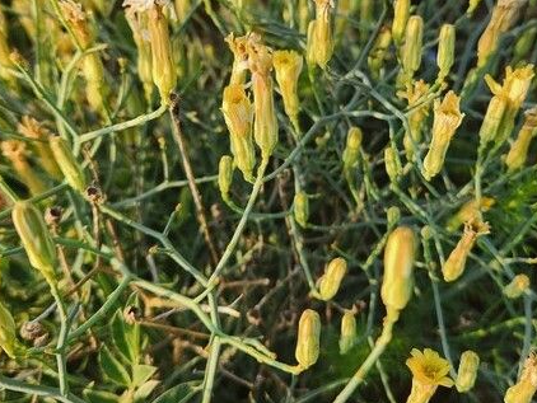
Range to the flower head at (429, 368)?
20.4 cm.

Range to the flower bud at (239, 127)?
20.8 cm.

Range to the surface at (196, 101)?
28.0 cm.

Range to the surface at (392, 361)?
24.6 cm.

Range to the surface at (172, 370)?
24.7 cm.

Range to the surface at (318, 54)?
22.7 cm.

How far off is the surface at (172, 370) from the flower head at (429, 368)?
6.2 cm.

